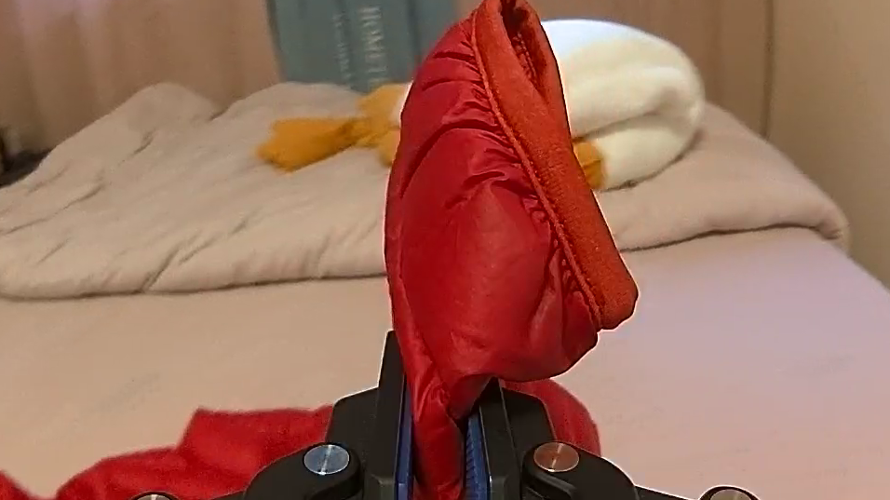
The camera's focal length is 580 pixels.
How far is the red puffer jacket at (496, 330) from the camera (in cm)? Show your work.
Actual span ≈ 4.1 cm
Endpoints: (400, 343), (630, 313)
Span in pixels = √((630 − 400)² + (343 − 313)²) = 232 px
Depth = focal length × actual span ÷ span in pixels = 580 × 4.1 ÷ 232 = 10.2 cm
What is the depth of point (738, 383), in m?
0.493
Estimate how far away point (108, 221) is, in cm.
87.3
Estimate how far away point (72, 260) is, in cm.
78.1
